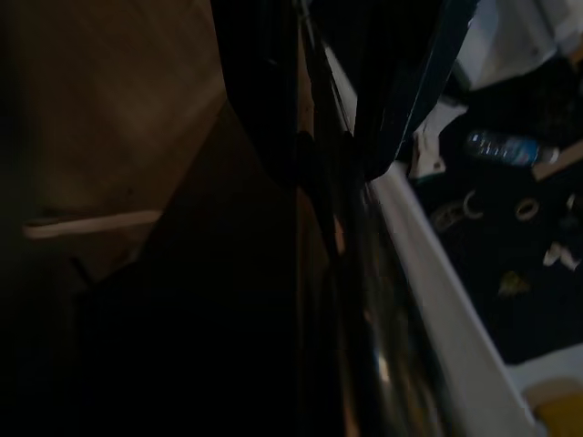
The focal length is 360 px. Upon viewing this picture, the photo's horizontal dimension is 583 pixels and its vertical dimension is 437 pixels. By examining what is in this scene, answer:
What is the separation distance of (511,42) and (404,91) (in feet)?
2.390

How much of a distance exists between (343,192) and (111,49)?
0.870m

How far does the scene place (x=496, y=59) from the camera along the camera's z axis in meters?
0.673

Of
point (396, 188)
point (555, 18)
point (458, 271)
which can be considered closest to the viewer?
point (555, 18)

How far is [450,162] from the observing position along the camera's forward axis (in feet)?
2.760

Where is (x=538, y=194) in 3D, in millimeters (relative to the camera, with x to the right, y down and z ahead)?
(589, -56, 882)

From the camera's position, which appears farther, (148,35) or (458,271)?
(458,271)

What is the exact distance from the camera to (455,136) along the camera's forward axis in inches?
31.76

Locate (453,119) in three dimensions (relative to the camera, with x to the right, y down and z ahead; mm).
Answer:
(342, -208, 786)

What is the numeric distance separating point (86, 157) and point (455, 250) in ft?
3.104

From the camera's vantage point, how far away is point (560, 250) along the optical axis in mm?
954

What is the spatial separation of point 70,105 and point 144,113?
0.526 ft

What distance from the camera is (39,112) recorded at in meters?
0.817

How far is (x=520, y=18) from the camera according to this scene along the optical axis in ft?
1.998

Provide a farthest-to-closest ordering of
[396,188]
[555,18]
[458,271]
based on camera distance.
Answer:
[458,271]
[396,188]
[555,18]

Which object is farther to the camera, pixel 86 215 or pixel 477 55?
pixel 86 215

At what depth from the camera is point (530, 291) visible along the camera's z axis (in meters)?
1.060

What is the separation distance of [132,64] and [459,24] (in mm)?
853

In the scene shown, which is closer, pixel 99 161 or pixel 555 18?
pixel 555 18

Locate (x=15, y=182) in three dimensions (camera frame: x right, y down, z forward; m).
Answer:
(-0.657, -0.084, 0.882)

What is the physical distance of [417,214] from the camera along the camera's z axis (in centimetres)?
79.7

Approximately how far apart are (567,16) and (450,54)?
0.681 metres

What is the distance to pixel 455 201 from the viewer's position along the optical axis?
0.890 m
